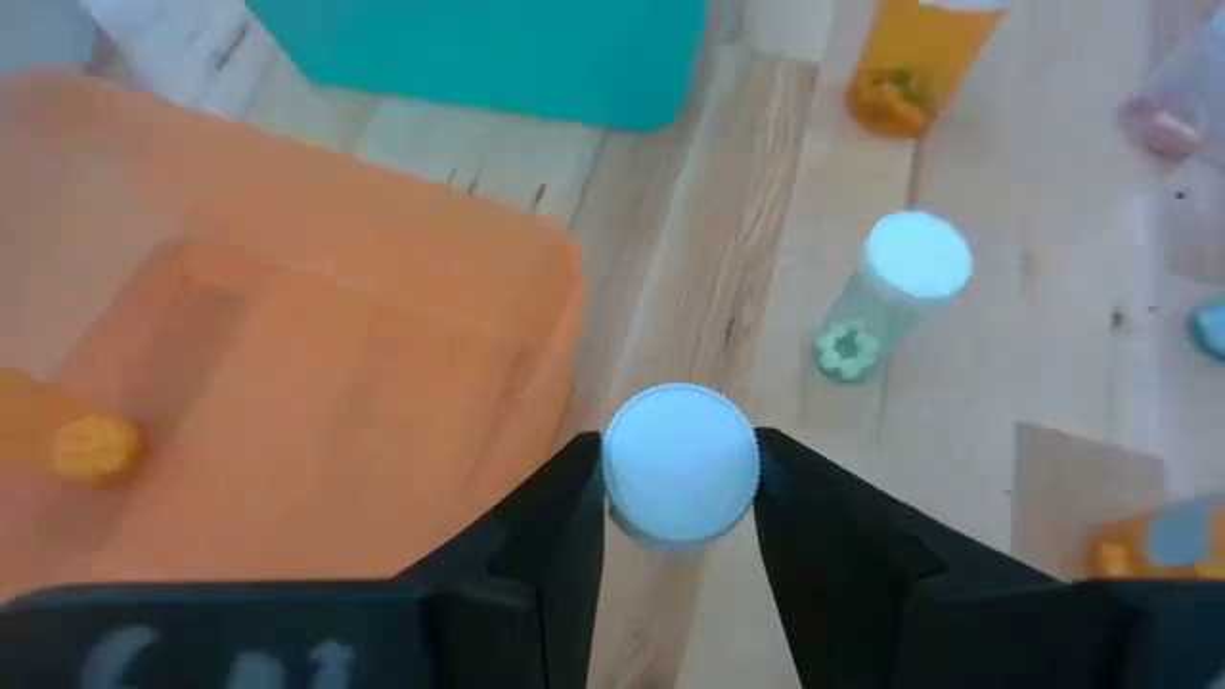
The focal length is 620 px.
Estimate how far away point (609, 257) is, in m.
0.230
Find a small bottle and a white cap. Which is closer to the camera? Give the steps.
Small bottle: at (915, 261), depth ≈ 15.7 cm
White cap: at (682, 462), depth ≈ 9.9 cm
Depths: 9.9 < 15.7
Answer: white cap
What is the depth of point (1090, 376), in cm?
20.9
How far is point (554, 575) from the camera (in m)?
0.065
